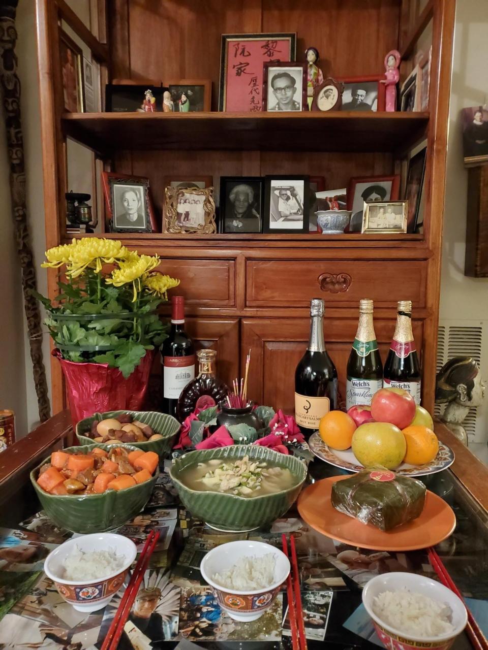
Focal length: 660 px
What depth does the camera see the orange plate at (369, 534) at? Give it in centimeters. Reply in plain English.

The orange plate at (369, 534) is at a depth of 104 centimetres.

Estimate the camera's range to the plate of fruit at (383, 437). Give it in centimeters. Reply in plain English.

The distance between the camera and the plate of fruit at (383, 437) comes out to 123 centimetres.

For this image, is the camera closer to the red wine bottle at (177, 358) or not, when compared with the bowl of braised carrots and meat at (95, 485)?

no

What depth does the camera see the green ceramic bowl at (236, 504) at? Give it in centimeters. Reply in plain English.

The range from the camera to the green ceramic bowl at (236, 504) is 103 centimetres.

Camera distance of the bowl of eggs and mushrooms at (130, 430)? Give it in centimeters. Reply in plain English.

The bowl of eggs and mushrooms at (130, 430) is at a depth of 126 centimetres.

